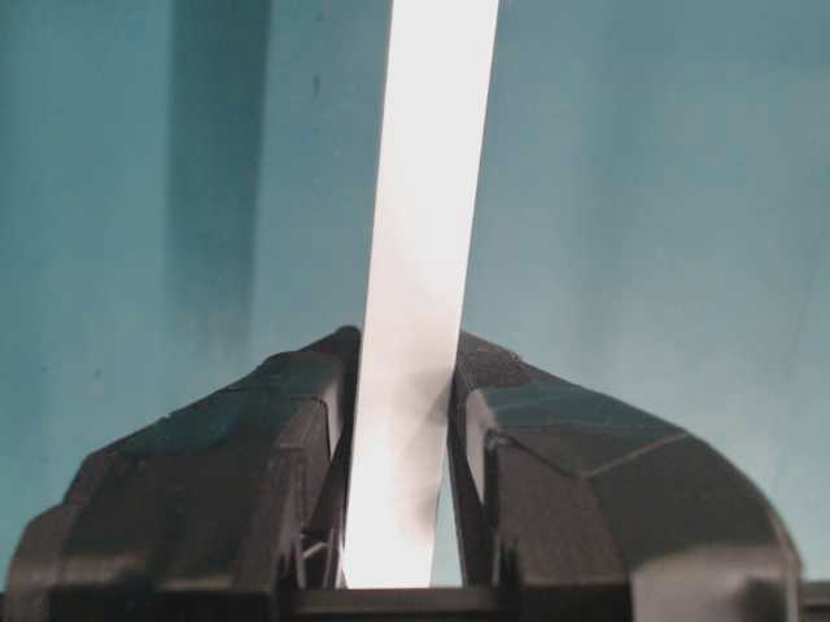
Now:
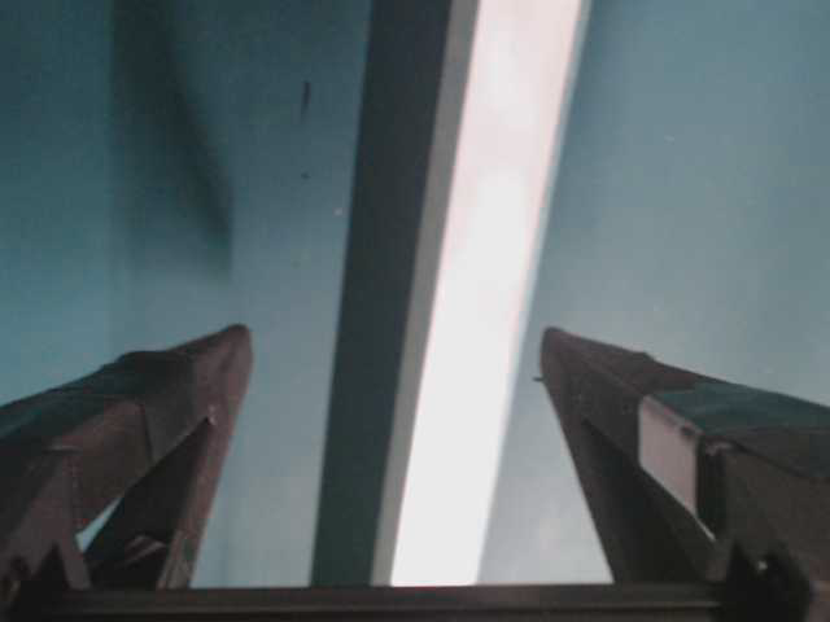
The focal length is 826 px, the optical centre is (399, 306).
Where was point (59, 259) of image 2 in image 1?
[187, 181]
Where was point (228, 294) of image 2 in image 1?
[286, 202]
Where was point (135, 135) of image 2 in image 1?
[234, 107]
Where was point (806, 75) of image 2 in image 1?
[618, 71]
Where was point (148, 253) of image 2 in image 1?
[239, 177]
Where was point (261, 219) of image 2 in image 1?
[306, 156]
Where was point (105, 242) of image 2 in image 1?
[215, 170]
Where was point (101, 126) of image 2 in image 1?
[215, 102]
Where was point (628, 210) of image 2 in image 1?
[520, 151]
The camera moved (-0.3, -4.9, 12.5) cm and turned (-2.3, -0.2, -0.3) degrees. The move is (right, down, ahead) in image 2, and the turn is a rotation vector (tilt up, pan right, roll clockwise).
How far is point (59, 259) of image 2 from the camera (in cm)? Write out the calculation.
In image 1: (187, 181)
Lens distortion: small
With the camera's turn undone = (187, 181) rotated by (2.3, 0.2, 0.3) degrees = (189, 146)
Disparity in x = 189 − 59 = 130 px
Pixels from centre = 189 − 399 = -210 px
Depth = (focal length × move right − pixels from centre × move ahead) / disparity = (826 × (-0.3) − (-210) × 12.5) / 130 = (-247.8 − (-2625)) / 130 = 2377.2 / 130 = 18.3 cm
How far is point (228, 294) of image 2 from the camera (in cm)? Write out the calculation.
In image 1: (286, 202)
Lens distortion: small
With the camera's turn undone = (286, 202) rotated by (2.3, 0.2, 0.3) degrees = (289, 168)
Disparity in y = 168 − 294 = -126 px
Pixels from centre = 168 − 306 = -138 px
Depth = (focal length × move down − pixels from centre × move ahead) / disparity = (826 × (-4.9) − (-138) × 12.5) / (-126) = (-4047.4 − (-1725)) / (-126) = -2322.4 / (-126) = 18.4 cm
